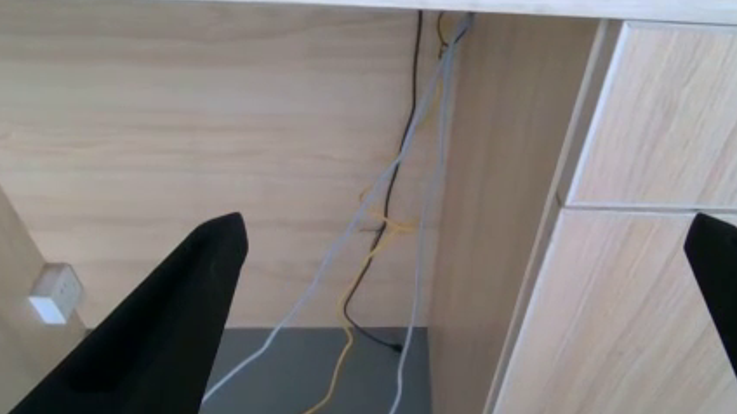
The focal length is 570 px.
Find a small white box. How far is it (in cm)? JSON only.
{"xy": [53, 294], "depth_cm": 107.8}
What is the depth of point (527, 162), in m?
0.472
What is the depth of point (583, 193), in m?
0.403
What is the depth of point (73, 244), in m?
1.092
